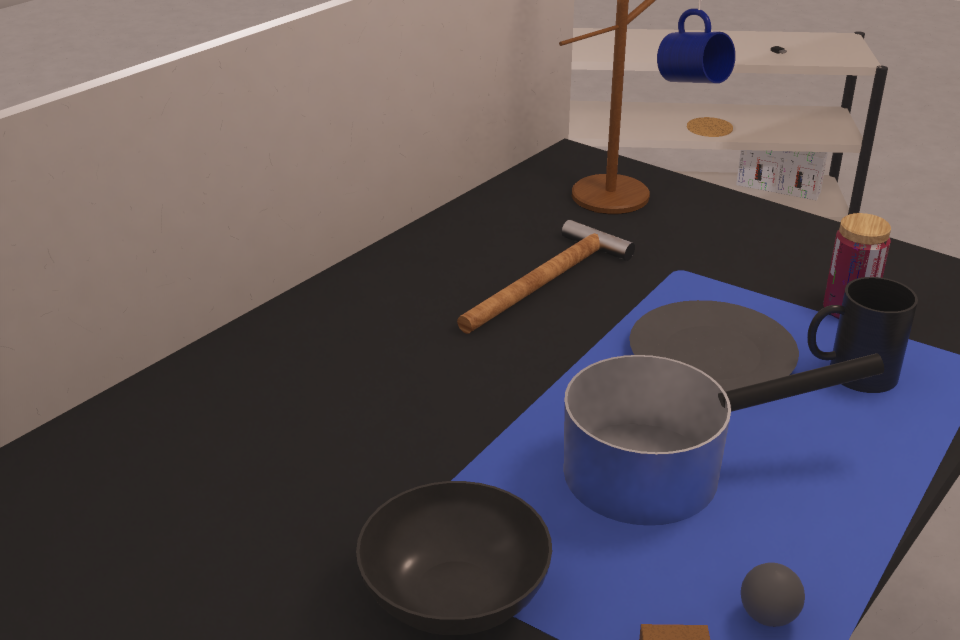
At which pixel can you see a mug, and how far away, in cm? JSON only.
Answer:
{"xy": [870, 329], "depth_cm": 128.7}

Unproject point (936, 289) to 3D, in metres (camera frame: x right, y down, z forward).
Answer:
(0.621, -0.041, 1.530)

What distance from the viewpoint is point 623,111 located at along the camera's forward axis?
2390mm

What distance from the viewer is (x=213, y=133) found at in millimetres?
1340

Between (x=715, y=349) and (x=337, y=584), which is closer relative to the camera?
(x=337, y=584)

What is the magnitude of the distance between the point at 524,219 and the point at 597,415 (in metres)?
0.525

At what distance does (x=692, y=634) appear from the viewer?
99.0 cm

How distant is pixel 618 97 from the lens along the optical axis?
1671mm

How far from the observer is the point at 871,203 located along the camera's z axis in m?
3.476

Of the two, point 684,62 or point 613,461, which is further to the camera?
point 684,62

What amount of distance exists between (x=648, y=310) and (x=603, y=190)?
1.093 ft

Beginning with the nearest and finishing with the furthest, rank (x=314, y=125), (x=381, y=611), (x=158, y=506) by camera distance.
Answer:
(x=381, y=611) → (x=158, y=506) → (x=314, y=125)

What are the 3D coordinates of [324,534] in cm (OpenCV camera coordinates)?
(-15.7, 21.6, 113.4)

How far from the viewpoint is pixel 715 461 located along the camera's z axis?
1134 mm

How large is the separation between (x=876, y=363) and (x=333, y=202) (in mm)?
750

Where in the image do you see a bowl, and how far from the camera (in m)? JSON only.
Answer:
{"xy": [454, 556], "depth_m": 1.099}

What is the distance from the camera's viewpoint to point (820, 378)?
3.834ft

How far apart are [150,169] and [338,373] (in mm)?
324

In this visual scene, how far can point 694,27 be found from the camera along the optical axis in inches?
193.26
